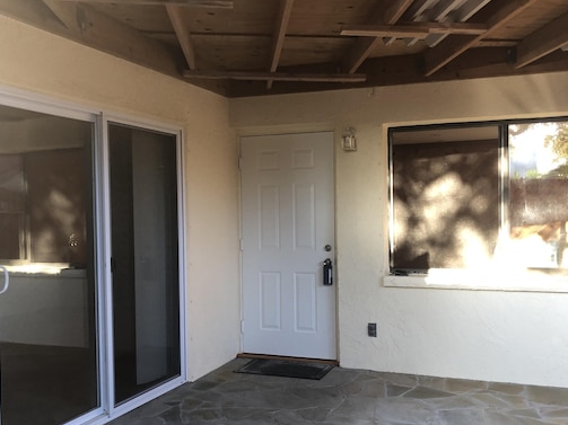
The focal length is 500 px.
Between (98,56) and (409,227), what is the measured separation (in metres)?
2.72

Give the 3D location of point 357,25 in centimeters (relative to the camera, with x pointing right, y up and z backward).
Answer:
(45, 114, -303)

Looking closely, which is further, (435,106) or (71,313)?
(435,106)

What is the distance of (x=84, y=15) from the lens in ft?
10.1

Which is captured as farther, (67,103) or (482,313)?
(482,313)

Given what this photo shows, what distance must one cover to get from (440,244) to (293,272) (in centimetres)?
140

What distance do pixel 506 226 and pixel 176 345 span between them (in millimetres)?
2832

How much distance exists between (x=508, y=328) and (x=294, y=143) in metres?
2.46

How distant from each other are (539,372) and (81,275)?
3.45 m

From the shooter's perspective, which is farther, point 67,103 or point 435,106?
point 435,106

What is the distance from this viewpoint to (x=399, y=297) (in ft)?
13.7

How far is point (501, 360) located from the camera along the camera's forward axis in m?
3.90

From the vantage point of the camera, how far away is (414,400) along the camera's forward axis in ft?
11.8

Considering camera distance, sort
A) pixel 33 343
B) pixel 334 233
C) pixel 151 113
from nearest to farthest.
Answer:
pixel 33 343, pixel 151 113, pixel 334 233

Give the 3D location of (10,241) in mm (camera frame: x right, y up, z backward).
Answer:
(-1493, -161, -2792)

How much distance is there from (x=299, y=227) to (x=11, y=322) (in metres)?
2.55

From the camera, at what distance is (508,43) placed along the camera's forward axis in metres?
3.71

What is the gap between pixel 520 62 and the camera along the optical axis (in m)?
3.67

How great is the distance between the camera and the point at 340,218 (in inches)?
173

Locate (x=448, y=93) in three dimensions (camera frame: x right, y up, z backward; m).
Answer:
(1.36, 0.99, -4.06)

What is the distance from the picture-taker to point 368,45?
342cm

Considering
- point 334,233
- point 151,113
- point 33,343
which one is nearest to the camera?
point 33,343

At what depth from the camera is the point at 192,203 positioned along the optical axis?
13.8 feet
